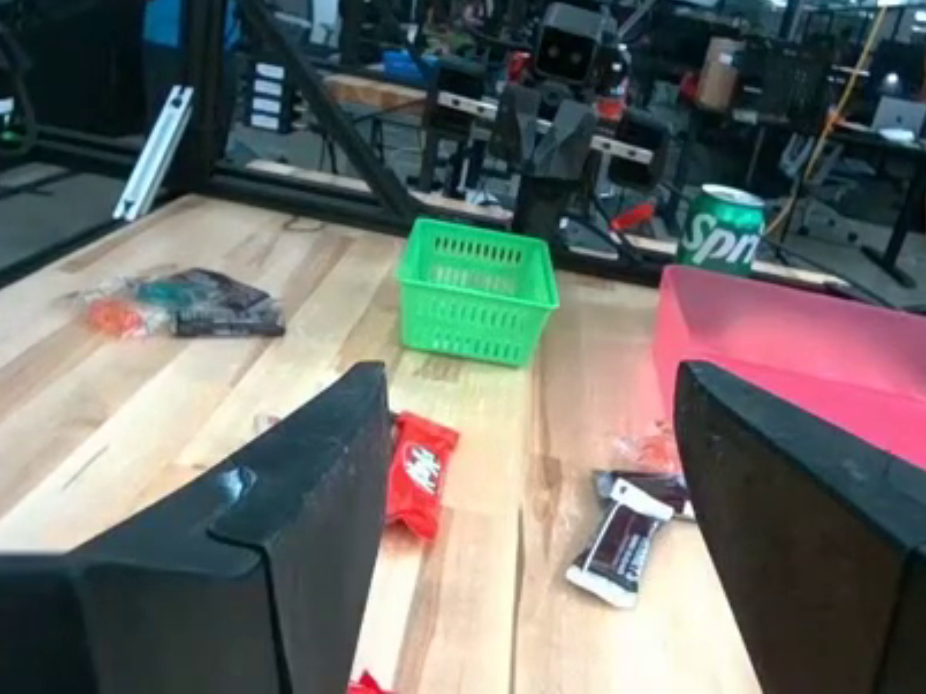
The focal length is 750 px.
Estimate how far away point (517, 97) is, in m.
0.551
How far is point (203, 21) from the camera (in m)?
0.709
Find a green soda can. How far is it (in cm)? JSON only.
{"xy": [719, 243], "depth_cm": 62.7}
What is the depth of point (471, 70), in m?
0.572
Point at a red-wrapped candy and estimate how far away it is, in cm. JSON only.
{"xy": [427, 441], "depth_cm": 40.9}
